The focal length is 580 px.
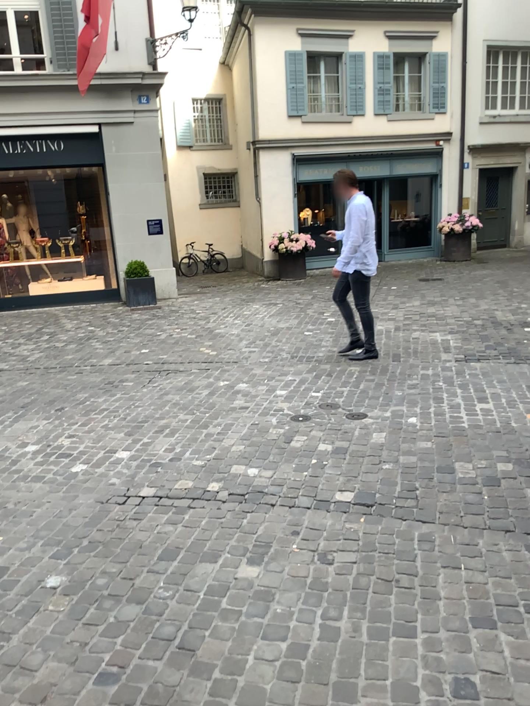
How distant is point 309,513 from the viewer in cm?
316

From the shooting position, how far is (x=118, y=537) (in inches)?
118

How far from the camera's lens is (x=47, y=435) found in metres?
4.45

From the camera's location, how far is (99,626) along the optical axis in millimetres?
2330

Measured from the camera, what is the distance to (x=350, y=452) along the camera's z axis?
384cm

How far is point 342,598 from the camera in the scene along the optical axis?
7.96 feet

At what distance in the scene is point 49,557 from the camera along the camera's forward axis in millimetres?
2852

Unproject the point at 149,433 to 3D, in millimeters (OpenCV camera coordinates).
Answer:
(-858, 657, 4375)

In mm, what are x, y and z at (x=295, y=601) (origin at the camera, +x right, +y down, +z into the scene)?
(131, 1062, 2424)

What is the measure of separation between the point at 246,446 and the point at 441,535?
1.57 meters

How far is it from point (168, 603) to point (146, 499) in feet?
3.31

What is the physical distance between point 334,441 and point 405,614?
178 cm

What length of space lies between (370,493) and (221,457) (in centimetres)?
107

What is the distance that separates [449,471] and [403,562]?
3.21ft

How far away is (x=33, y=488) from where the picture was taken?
3623 millimetres

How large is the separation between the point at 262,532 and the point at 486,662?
1.24 m

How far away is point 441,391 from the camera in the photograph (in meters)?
4.82

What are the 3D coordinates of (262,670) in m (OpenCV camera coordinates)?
(-0.01, 1.15, 2.06)
